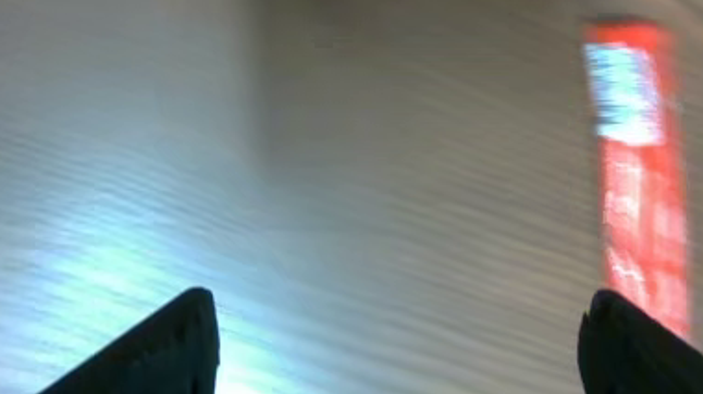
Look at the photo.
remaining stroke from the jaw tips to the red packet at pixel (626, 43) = 0.139 meters
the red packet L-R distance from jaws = right: 0.086 meters
